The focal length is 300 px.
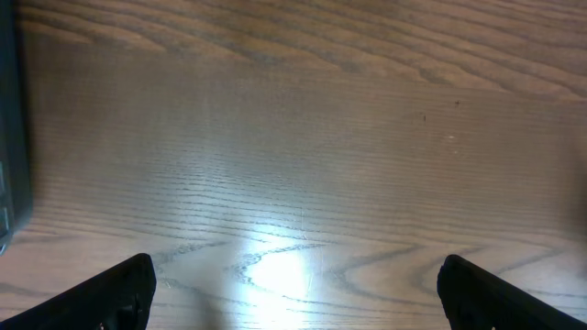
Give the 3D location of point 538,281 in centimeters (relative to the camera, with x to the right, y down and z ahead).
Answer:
(31.0, 14.9, 37.7)

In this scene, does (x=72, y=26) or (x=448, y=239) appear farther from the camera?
(x=448, y=239)

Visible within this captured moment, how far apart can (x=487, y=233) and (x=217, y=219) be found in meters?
0.311

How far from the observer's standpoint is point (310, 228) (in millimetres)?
319

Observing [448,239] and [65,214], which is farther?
[448,239]

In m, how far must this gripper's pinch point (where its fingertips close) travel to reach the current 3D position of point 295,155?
0.208

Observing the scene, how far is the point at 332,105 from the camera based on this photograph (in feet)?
0.958

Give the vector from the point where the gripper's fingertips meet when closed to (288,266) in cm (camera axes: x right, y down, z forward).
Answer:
(-0.7, 7.6, 23.1)

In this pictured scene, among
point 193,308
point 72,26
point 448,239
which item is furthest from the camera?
point 448,239

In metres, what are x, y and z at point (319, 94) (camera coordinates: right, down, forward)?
(0.023, -0.068, 0.288)

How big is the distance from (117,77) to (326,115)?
19.3 cm

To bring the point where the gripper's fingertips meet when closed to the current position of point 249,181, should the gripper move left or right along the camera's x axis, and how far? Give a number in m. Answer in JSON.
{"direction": "left", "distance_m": 0.045}

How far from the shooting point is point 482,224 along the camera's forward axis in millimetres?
346

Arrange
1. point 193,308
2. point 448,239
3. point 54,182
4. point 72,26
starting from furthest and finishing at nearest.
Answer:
1. point 448,239
2. point 193,308
3. point 54,182
4. point 72,26

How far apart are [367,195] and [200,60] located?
21.2 centimetres

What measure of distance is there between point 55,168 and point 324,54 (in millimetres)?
270

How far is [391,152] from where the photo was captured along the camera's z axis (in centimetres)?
31.1

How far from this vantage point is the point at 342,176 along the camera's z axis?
0.310 m

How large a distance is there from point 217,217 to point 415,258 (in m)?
0.229

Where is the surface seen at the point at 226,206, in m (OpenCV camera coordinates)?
(-0.071, 0.041, 0.302)

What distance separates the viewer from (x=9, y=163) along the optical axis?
234 mm

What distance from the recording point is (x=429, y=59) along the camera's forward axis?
29.4 centimetres

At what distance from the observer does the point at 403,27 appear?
0.283 metres

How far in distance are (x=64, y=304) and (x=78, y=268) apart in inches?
11.76

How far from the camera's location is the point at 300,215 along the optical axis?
31.5cm

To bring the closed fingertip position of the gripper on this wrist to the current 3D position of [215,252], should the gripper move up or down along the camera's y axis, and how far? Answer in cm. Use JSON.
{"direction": "down", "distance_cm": 5.7}

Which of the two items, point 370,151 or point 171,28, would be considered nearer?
point 171,28
